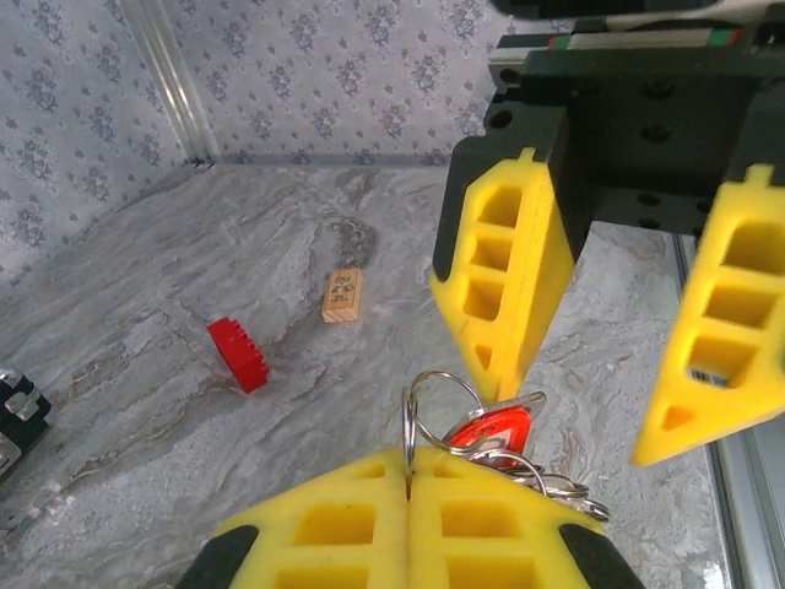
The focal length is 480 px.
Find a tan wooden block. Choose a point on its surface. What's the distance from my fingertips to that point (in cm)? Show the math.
Where the fingertips would meet: at (405, 476), depth ≈ 9.3 cm
Tan wooden block: at (344, 296), depth ≈ 43.9 cm
Forward = object depth - fingertip depth = 43.9 - 9.3 = 34.6 cm
Right of the fingertips ≈ -5.1 cm
Down from the fingertips ≈ -3.4 cm
Straight-line distance = √(forward² + right² + down²) = √(34.6² + (-5.1)² + (-3.4)²) = 35.1 cm
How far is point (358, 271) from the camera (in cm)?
46.5
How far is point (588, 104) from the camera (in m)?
0.120
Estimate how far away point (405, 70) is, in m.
0.655
